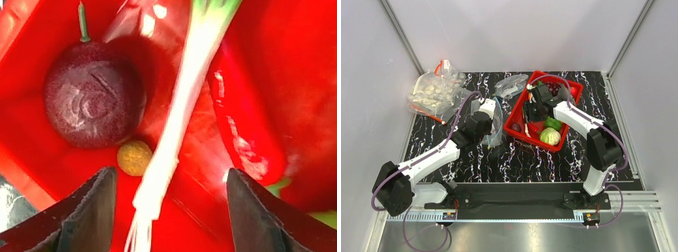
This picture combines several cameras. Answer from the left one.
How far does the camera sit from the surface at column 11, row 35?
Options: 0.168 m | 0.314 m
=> 0.168 m
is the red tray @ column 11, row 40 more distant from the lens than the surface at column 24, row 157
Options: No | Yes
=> No
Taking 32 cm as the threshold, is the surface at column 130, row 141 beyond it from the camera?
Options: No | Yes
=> No
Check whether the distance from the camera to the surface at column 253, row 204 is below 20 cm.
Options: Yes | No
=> Yes
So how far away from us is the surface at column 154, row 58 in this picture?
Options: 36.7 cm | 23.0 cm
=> 23.0 cm
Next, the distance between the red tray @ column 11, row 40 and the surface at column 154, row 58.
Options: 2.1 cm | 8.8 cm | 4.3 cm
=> 8.8 cm
